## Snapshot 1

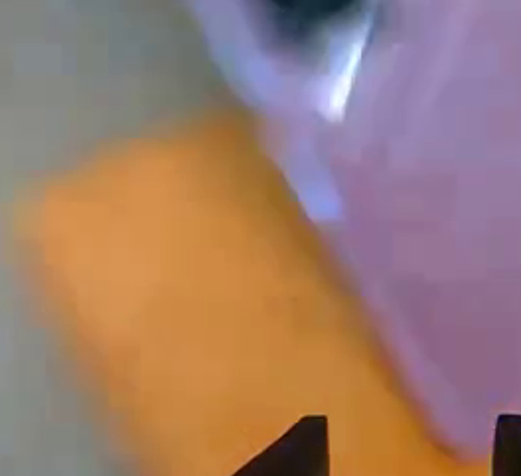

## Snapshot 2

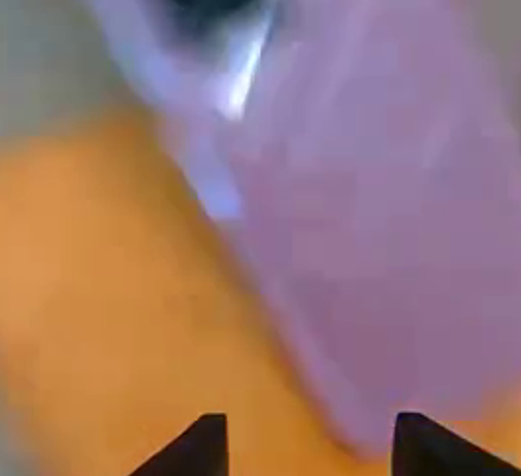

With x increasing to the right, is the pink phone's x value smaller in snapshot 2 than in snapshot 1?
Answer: yes
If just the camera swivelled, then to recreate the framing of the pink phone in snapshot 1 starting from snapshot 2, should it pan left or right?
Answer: left
